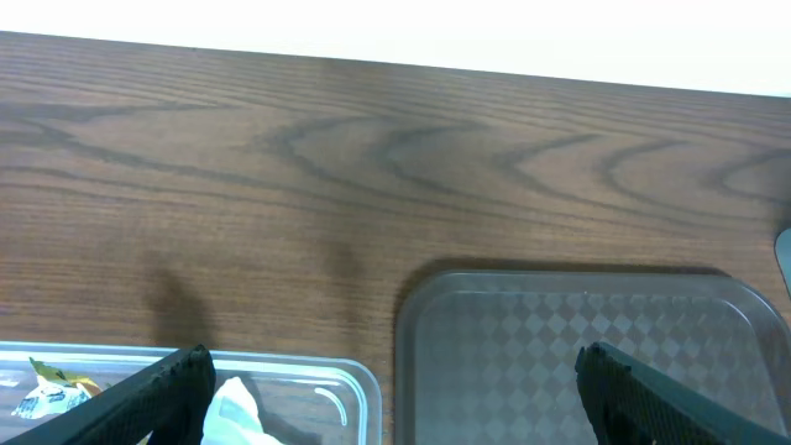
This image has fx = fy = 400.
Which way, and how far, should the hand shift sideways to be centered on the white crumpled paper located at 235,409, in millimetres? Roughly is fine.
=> left: 106 mm
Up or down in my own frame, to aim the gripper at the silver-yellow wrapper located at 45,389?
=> down
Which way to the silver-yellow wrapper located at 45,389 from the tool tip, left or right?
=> left
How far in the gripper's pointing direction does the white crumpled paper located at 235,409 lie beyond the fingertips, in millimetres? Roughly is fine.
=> about 109 mm
